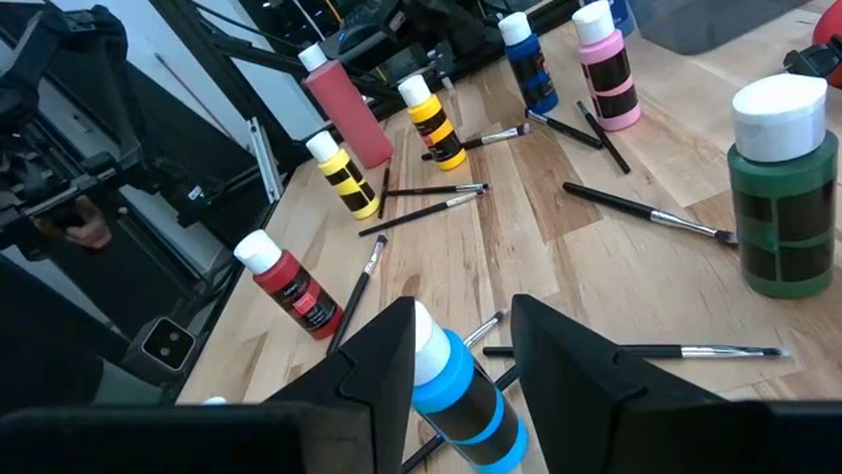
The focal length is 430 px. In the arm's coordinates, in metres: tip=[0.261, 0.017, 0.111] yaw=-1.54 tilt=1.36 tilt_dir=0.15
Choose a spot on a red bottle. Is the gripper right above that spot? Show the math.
Red bottle: pixel (291, 282)
Where the gripper would land: below the image
Error right in the image ≈ -0.165 m
Error up in the image ≈ 0.167 m
Image right, in the arm's axes = (cos(yaw), sin(yaw)) = (cos(-1.54), sin(-1.54)) = (0.031, -1.000)
Image up, in the arm's axes = (-sin(yaw), cos(yaw)) = (1.000, 0.031)
Move = error right * image right + error up * image up = -0.165 * (0.031, -1.000) + 0.167 * (1.000, 0.031) = (0.162, 0.170) m
New position = tip + move = (0.261, 0.017) + (0.162, 0.170) = (0.423, 0.187) m
Length of the move = sqrt(0.162^2 + 0.170^2) = 0.235 m
Lined up (within 0.02 m)? 0.235 >= 0.02, so no
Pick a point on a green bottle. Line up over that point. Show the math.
Green bottle: pixel (783, 186)
Where the gripper would land: below the image
Error right in the image ≈ 0.110 m
Error up in the image ≈ 0.065 m
Image right, in the arm's axes = (cos(yaw), sin(yaw)) = (cos(-1.54), sin(-1.54)) = (0.031, -1.000)
Image up, in the arm's axes = (-sin(yaw), cos(yaw)) = (1.000, 0.031)
Move = error right * image right + error up * image up = 0.110 * (0.031, -1.000) + 0.065 * (1.000, 0.031) = (0.068, -0.108) m
New position = tip + move = (0.261, 0.017) + (0.068, -0.108) = (0.329, -0.091) m
Length of the move = sqrt(0.068^2 + (-0.108)^2) = 0.128 m
Lined up to begin with (within 0.02 m)? 0.128 >= 0.02, so no
